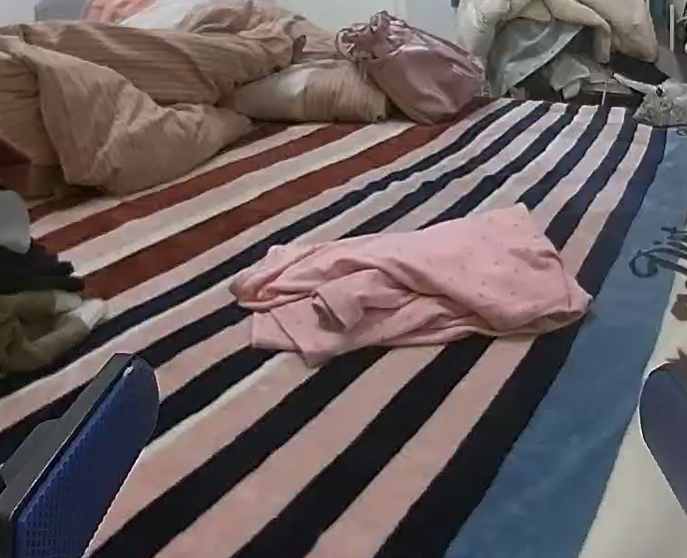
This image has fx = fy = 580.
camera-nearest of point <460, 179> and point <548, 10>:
Point <460, 179>
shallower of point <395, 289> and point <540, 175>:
Point <395, 289>
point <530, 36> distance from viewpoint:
1742 mm
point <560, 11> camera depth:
1662 mm
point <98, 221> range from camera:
739 mm
